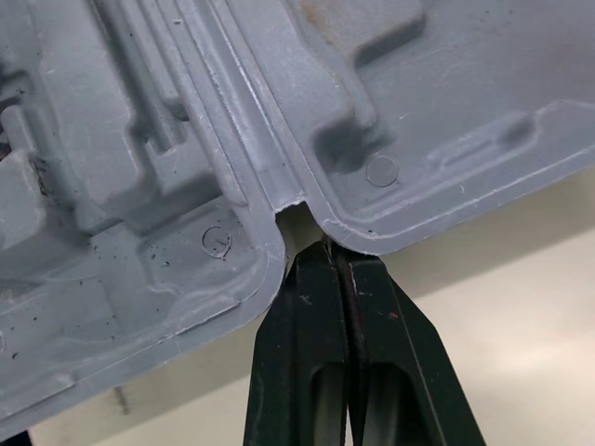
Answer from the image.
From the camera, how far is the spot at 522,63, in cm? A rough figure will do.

9 cm from the camera.

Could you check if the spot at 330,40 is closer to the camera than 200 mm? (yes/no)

yes

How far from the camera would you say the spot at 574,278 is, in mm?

Around 96 mm.

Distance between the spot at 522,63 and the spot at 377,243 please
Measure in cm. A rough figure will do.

About 6 cm, straight-line.

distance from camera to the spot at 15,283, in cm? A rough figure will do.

The depth is 11 cm.

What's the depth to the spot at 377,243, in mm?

Estimated at 78 mm.

